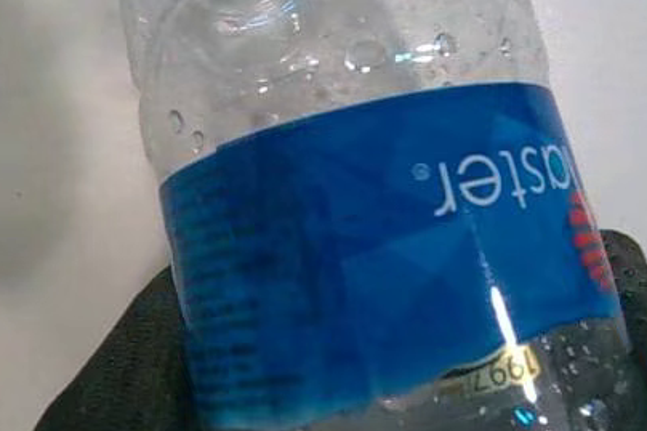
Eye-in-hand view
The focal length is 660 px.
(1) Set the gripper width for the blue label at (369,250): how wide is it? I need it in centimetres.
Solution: 2.8 cm.
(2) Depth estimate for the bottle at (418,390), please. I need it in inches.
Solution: 2.4 in.
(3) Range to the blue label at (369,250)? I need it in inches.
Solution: 2.5 in.
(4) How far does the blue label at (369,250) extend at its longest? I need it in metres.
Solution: 0.046 m.
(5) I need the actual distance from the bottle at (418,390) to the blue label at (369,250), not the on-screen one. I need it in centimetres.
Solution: 1.4 cm.
